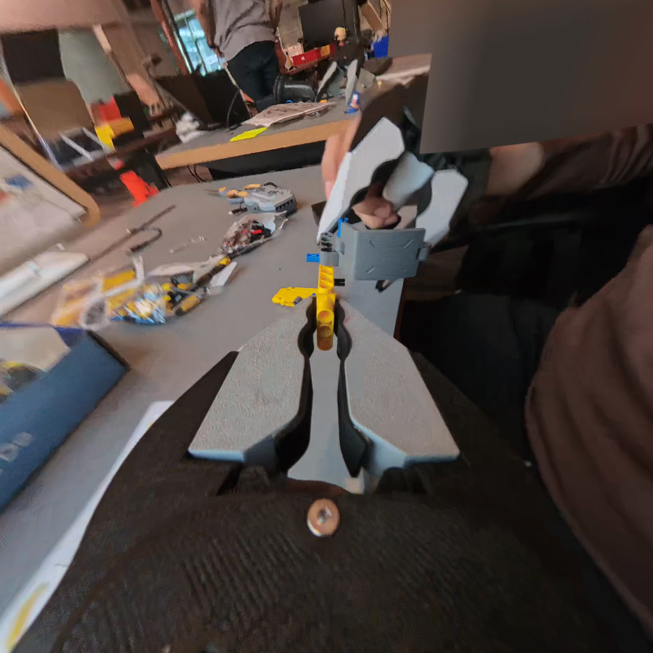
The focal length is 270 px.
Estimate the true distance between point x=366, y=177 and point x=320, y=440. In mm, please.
179 millimetres

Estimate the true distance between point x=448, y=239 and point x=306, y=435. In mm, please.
1237 millimetres

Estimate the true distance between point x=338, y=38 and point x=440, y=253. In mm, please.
6025 millimetres

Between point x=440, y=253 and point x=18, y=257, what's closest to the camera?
Point x=18, y=257

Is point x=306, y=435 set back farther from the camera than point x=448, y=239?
No

